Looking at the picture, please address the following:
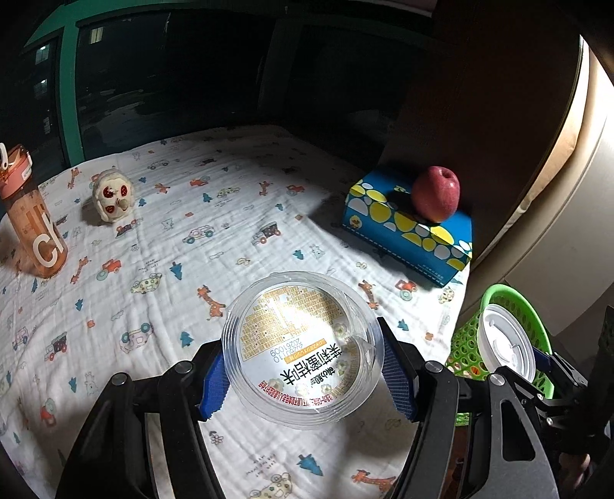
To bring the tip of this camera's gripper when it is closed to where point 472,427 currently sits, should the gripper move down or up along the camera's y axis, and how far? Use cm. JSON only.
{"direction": "down", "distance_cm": 2.3}

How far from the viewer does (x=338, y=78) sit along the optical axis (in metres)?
0.52

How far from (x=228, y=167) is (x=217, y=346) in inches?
18.81

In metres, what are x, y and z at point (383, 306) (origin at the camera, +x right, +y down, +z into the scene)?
(0.106, 0.063, 0.312)

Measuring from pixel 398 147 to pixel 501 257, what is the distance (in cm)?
60.8

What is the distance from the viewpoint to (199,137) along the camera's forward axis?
52.7cm

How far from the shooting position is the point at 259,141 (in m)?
0.59

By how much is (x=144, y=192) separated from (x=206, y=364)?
1.454 feet

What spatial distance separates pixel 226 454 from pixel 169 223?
0.33 meters

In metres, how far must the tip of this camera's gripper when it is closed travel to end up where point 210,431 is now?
0.17

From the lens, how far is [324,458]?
6.80 inches

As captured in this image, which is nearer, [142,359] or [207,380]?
[207,380]

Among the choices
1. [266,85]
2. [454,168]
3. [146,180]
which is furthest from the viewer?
[266,85]

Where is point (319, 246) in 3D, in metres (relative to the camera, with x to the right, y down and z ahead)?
(0.020, -0.023, 0.369)

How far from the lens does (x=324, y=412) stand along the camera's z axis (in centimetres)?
7.7

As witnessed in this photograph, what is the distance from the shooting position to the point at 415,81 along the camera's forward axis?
12.60 inches

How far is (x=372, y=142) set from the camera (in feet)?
1.87

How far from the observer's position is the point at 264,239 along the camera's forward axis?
35.4 cm

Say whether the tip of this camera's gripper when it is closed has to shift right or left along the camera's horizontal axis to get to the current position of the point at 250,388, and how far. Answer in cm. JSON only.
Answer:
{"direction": "left", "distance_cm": 2.1}

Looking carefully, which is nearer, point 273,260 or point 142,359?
point 142,359

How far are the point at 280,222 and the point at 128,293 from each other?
261 millimetres

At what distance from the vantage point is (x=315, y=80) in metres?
0.57

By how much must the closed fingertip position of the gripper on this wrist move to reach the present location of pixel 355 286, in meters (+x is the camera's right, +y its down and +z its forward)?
(0.070, 0.000, 0.201)

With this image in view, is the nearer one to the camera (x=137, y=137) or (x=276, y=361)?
(x=276, y=361)

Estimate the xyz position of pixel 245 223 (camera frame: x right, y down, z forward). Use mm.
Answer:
(-98, -61, 370)

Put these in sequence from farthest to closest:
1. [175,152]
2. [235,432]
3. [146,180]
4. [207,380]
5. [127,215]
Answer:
1. [175,152]
2. [146,180]
3. [127,215]
4. [235,432]
5. [207,380]

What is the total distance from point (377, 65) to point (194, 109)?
503mm
